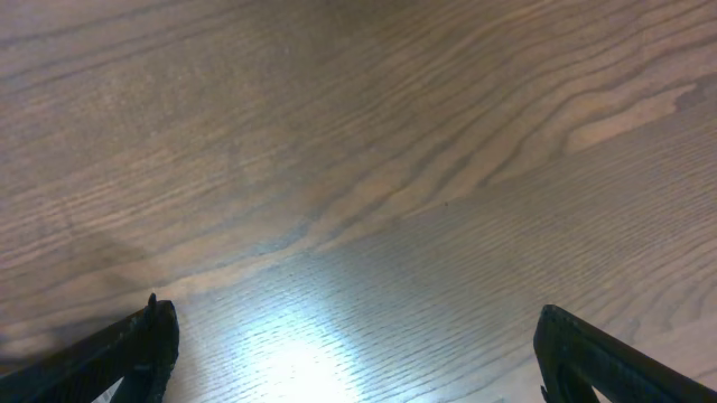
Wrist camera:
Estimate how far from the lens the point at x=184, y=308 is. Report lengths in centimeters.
About 29.3 centimeters.
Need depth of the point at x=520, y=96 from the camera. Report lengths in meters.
About 0.290 meters.
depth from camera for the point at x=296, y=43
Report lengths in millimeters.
About 278 millimeters.
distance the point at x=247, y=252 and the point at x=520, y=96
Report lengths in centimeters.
About 25.2 centimeters.
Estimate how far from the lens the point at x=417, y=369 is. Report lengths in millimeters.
About 307 millimeters.
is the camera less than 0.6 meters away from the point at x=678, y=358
Yes.
